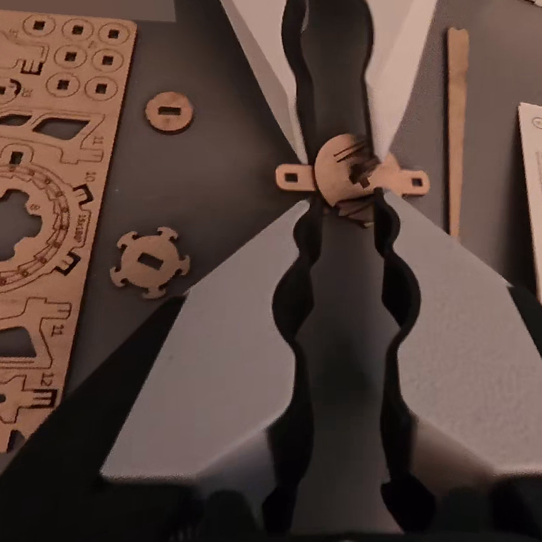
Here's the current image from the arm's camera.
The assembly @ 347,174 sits 14.9 cm from the camera.
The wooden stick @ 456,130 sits 16.9 cm from the camera.
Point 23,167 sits 16.4 cm from the camera.
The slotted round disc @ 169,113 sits 17.4 cm from the camera.
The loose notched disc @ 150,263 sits 15.8 cm from the camera.
